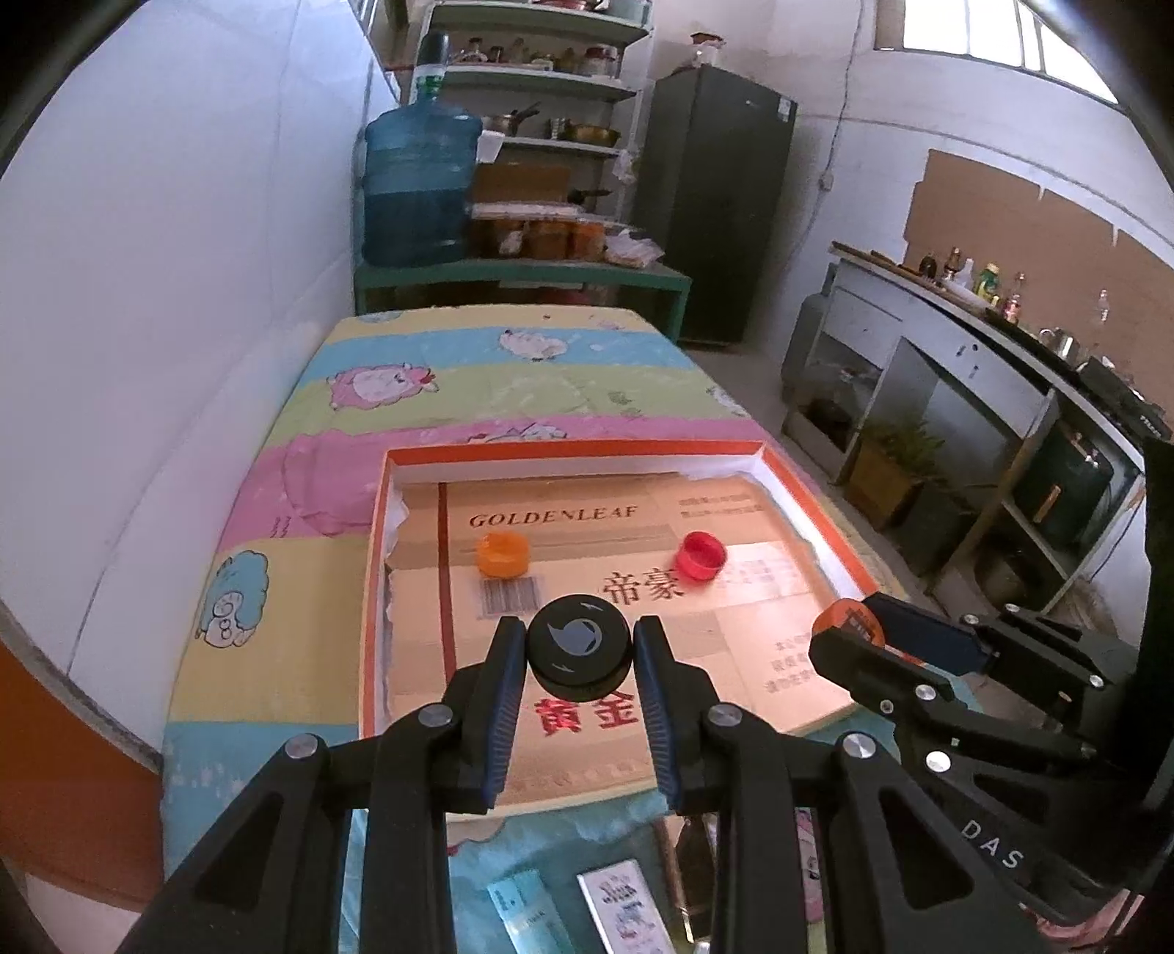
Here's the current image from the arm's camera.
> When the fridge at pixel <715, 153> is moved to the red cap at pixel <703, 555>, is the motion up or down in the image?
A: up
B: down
B
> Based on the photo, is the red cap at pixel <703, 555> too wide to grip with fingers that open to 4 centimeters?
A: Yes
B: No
B
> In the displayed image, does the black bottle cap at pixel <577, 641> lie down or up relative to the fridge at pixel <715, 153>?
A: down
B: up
A
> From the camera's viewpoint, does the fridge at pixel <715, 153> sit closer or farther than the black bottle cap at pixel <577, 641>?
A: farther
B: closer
A
